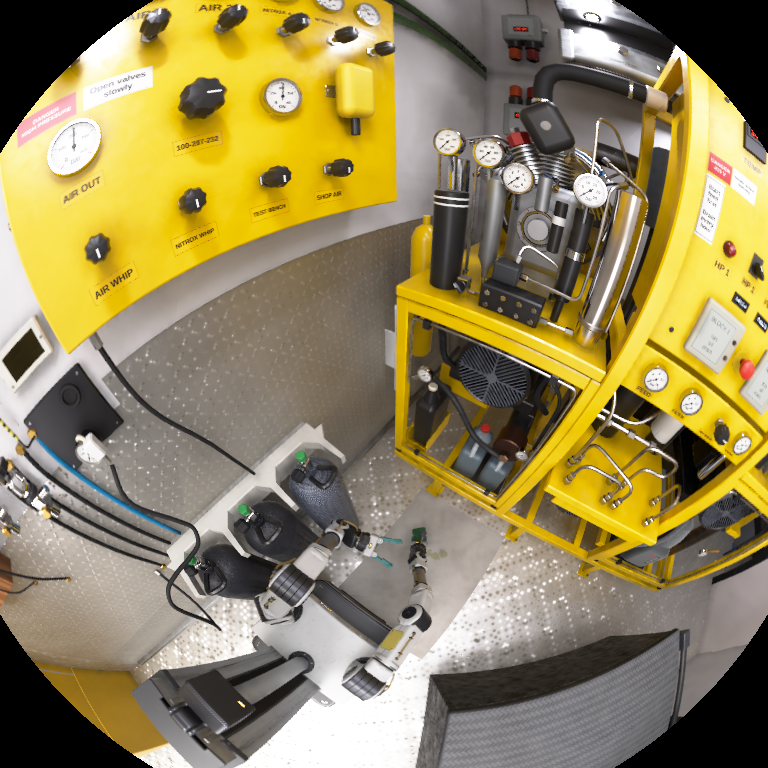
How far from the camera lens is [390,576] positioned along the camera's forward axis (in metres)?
1.022

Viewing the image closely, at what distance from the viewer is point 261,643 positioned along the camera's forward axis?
602mm

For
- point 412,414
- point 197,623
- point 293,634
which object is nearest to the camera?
point 293,634

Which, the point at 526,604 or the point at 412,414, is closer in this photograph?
the point at 526,604

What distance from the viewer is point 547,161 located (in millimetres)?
474

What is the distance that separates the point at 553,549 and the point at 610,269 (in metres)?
1.339

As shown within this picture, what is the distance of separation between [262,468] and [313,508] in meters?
0.211

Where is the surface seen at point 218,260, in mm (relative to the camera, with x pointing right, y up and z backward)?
(-356, 266, -463)

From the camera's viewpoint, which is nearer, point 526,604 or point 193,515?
point 193,515

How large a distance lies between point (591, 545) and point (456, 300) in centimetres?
150.2

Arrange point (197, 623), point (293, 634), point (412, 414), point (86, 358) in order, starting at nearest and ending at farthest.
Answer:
1. point (86, 358)
2. point (293, 634)
3. point (197, 623)
4. point (412, 414)

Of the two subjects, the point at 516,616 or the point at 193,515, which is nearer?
the point at 193,515

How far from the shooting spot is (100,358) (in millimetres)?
316

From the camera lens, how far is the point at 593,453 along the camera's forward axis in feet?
2.331

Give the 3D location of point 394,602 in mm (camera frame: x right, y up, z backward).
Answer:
(47, -977, -931)

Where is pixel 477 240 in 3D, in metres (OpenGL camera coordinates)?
(0.600, 0.920, -1.492)

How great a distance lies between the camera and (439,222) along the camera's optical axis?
555mm

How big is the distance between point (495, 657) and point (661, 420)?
1.178 m

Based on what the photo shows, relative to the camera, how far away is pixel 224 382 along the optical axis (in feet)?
2.009

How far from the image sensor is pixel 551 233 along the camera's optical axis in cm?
47.2

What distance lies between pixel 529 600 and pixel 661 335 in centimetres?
125.6

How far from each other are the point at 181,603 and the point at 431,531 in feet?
4.198

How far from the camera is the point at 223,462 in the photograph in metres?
0.704
